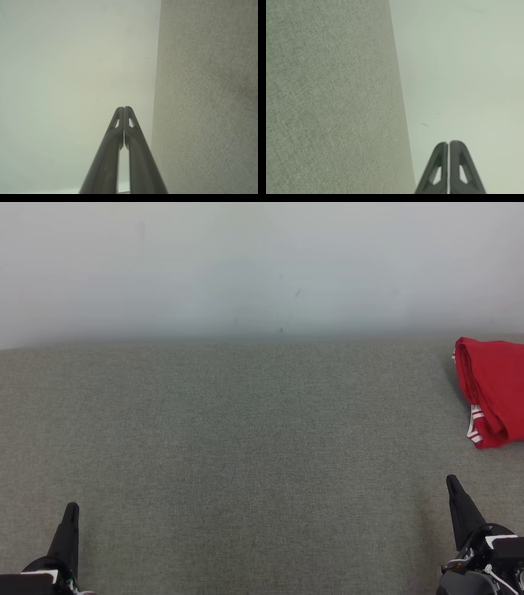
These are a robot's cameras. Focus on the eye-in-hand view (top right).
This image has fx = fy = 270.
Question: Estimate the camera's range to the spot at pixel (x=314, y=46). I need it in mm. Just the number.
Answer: 256

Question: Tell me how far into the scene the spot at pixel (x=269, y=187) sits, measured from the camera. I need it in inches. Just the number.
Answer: 7.6

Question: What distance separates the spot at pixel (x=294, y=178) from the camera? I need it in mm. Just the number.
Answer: 215

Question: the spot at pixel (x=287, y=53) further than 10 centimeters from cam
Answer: yes

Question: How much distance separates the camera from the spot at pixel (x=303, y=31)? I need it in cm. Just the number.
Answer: 24.6

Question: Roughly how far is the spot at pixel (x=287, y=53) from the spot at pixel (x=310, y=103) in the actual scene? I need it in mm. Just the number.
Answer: 44

